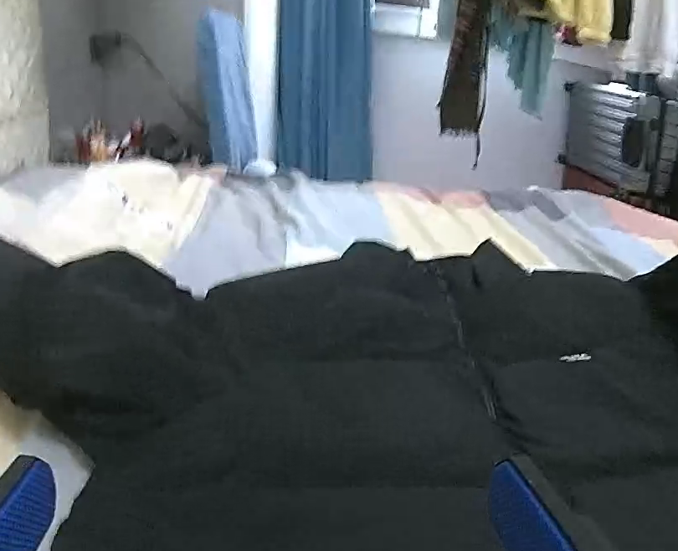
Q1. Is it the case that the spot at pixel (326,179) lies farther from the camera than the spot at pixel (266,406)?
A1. yep

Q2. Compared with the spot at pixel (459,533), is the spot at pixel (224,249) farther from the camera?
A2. yep

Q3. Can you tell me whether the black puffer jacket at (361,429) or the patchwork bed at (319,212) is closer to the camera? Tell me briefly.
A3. The closer one is the black puffer jacket.

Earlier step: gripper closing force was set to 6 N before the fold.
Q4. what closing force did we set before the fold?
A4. It was set to 6 N.

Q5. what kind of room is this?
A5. It looks like a bedroom.

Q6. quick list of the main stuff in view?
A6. black jacket, bed, blue curtain, hanging clothes, silver case, desk lamp

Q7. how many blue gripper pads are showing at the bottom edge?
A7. There are two.

